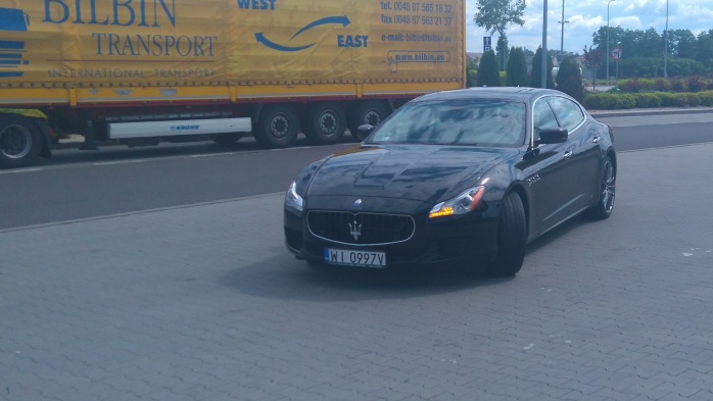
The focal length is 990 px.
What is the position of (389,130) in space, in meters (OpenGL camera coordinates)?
(0.33, 0.69, -9.67)

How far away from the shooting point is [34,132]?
18196 millimetres

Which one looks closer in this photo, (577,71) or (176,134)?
(176,134)

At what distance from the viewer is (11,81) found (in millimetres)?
17803

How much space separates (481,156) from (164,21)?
12564 mm

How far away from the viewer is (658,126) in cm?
2898

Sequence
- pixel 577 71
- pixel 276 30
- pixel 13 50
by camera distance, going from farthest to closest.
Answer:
pixel 577 71 → pixel 276 30 → pixel 13 50

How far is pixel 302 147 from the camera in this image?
72.7 feet

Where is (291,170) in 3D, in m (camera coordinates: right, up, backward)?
(-1.09, 0.50, -17.05)

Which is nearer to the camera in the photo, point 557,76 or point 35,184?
point 35,184

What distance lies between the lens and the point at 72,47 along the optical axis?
60.6ft

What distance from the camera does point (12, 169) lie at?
17.7 m

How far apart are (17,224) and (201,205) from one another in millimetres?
2253

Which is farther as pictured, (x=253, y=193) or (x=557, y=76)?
(x=557, y=76)

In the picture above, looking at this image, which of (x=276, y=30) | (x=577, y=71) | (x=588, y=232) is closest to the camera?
(x=588, y=232)

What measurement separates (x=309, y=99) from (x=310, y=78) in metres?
0.49

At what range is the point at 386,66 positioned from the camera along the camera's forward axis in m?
23.7

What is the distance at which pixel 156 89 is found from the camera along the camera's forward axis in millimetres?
19729

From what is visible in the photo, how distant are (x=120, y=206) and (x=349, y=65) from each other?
10865 millimetres

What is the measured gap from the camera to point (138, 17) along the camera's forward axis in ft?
63.3

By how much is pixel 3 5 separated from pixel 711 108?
34.6 metres

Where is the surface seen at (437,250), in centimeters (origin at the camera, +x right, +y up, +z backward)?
(63, -39, -767)

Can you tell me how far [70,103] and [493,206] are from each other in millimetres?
12527
